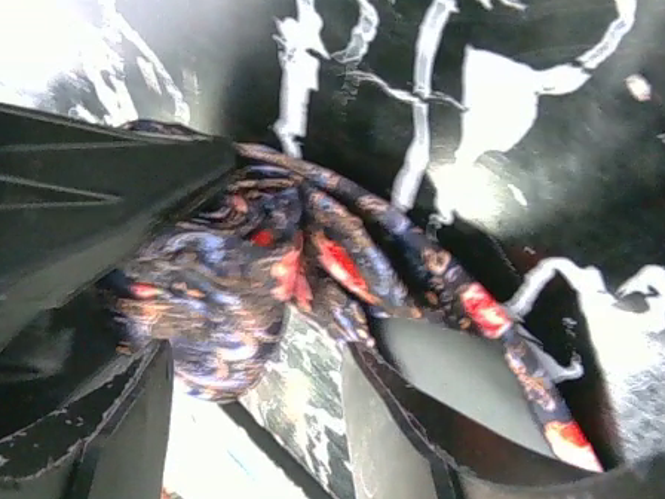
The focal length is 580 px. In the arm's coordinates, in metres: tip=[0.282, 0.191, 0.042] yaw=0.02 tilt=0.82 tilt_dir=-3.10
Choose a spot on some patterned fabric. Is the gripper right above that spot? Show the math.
Patterned fabric: at (293, 233)
Spot straight below the gripper: (340, 285)
Error right in the picture: about -0.009 m
Error up in the picture: about 0.021 m
Picture right, in the arm's axes = (cos(yaw), sin(yaw)) = (cos(0.02), sin(0.02)) = (1.000, 0.020)
Picture up, in the arm's axes = (-sin(yaw), cos(yaw)) = (-0.020, 1.000)
Move = error right * picture right + error up * picture up = -0.009 * (1.000, 0.020) + 0.021 * (-0.020, 1.000) = (-0.009, 0.021) m
New position = tip + move = (0.282, 0.191) + (-0.009, 0.021) = (0.273, 0.212) m
Length of the move = sqrt((-0.009)^2 + 0.021^2) = 0.023 m
Lined up (within 0.02 m)? 0.023 >= 0.02, so no
